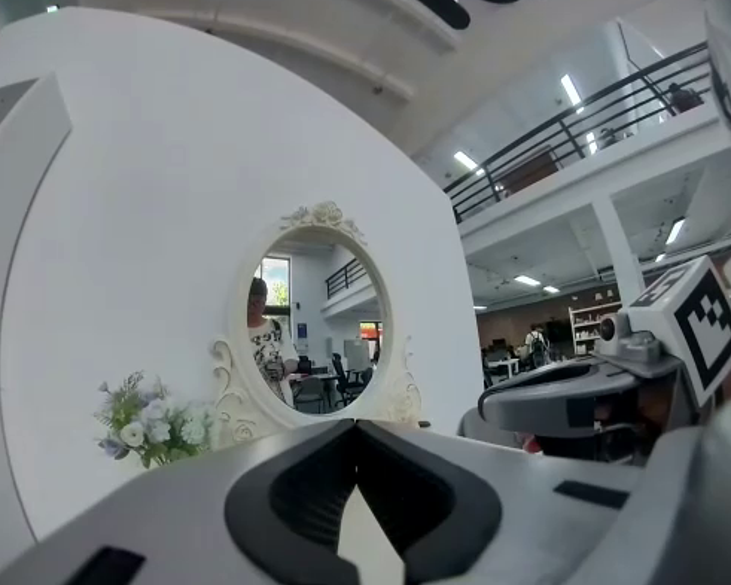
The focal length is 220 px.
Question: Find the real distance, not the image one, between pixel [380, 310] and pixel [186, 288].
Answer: 0.57 meters

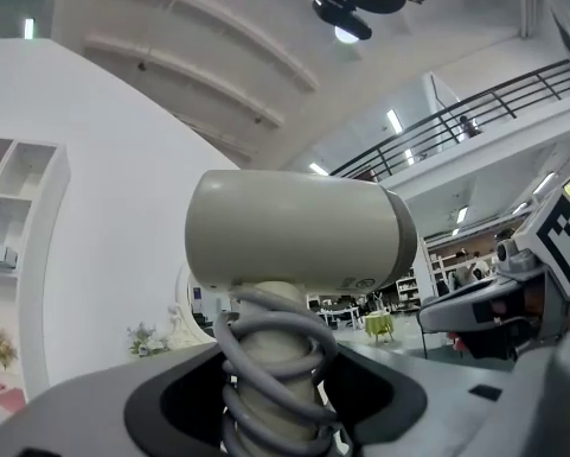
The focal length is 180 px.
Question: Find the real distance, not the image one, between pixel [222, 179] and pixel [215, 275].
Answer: 0.06 meters

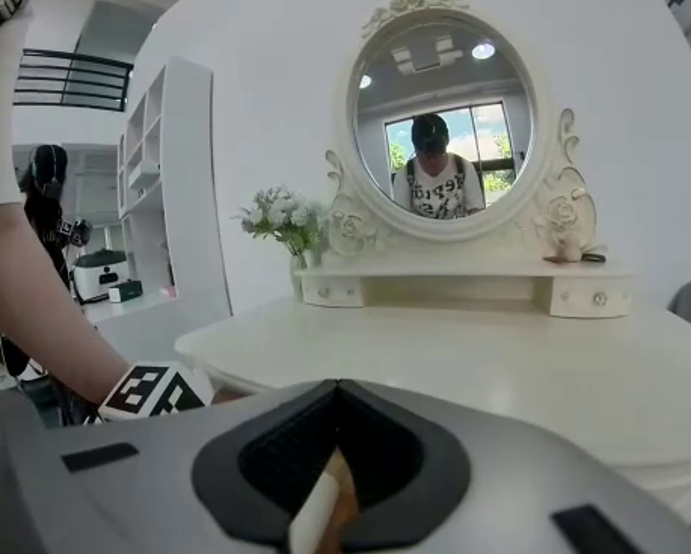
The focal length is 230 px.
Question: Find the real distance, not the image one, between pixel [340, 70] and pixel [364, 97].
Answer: 0.12 meters

